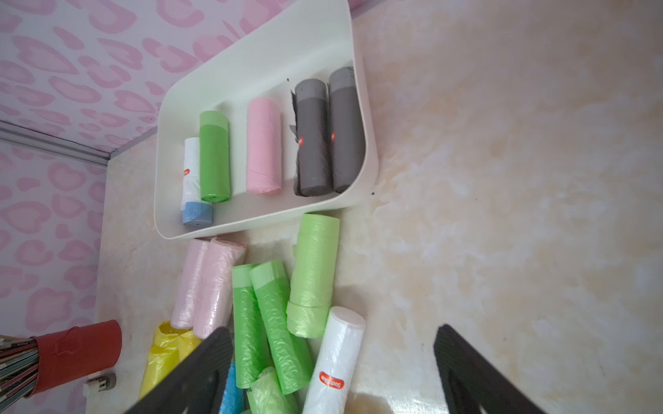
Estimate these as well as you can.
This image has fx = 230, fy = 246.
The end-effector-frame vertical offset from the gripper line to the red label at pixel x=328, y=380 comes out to 18.1cm down.
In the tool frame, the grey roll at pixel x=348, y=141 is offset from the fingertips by 2.2cm right, 3.0cm up and 21.7cm forward.
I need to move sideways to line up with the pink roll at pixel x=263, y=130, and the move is 9.7cm left.
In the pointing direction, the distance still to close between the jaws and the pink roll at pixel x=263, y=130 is 28.5cm.
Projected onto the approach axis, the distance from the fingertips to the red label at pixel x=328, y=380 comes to 8.5cm.
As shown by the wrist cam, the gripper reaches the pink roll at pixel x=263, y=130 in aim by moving up.
